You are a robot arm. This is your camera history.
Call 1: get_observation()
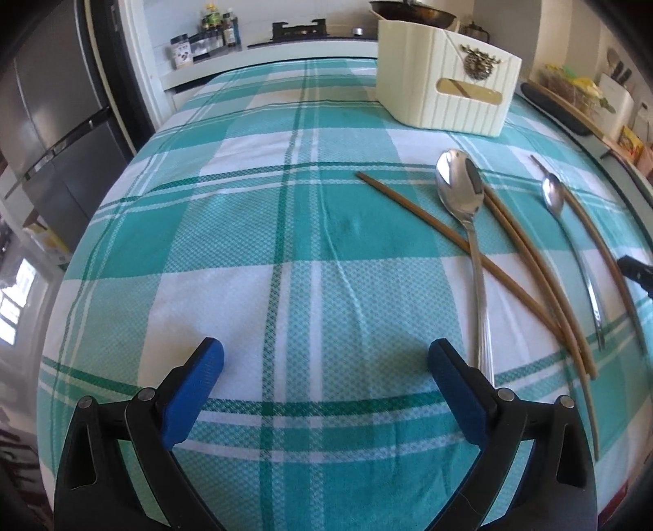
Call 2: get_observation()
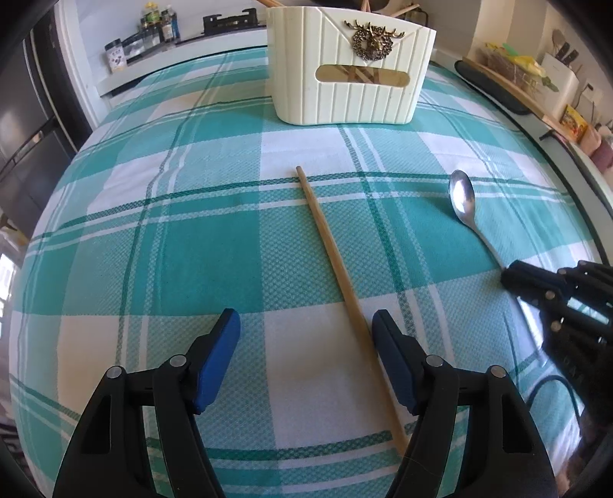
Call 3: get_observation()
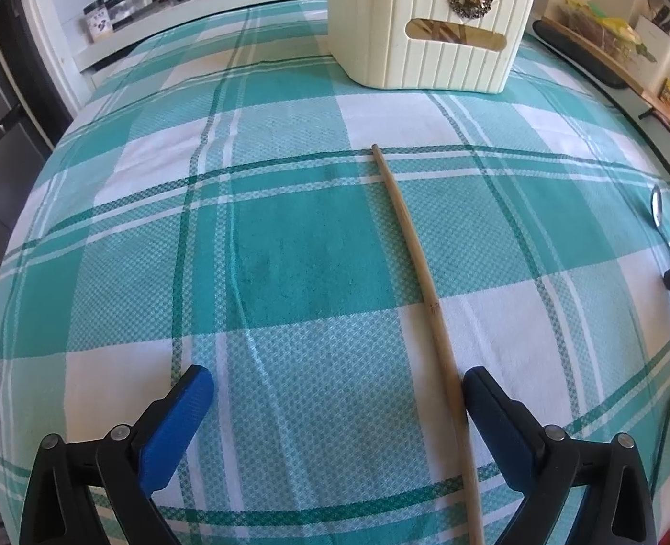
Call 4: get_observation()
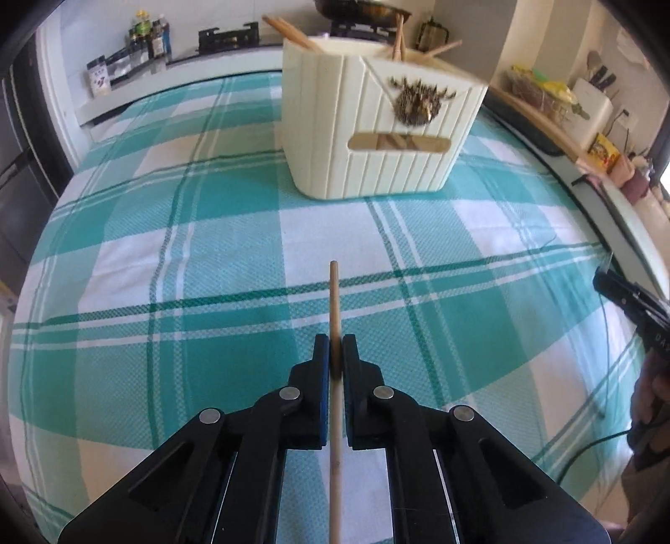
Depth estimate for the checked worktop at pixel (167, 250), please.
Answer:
6.7 inches.
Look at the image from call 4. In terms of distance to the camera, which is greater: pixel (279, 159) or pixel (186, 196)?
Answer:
Pixel (279, 159).
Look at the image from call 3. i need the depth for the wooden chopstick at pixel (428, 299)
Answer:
4.8 inches.
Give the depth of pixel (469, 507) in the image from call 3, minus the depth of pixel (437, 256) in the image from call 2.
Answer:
-2.4 inches.
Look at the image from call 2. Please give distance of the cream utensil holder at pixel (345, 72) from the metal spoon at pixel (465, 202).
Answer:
6.0 inches.
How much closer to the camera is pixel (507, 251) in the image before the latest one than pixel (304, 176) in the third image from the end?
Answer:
1.5 inches.
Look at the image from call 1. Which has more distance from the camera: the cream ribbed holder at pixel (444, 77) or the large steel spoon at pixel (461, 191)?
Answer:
The cream ribbed holder.
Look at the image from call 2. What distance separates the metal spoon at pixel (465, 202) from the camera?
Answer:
5.9 inches.
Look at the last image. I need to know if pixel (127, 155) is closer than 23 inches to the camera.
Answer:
Yes.
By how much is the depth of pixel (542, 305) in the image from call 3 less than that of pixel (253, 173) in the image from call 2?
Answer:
2.2 inches.
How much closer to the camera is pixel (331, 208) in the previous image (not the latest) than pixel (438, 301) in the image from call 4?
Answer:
1.1 inches.
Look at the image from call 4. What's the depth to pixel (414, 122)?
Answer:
6.3 inches.
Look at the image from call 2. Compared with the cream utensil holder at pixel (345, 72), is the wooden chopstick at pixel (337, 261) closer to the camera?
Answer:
Yes.
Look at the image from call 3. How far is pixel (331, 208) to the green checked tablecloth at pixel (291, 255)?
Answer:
1.3 inches.
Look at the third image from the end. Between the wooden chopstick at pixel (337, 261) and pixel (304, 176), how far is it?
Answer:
2.9 inches.
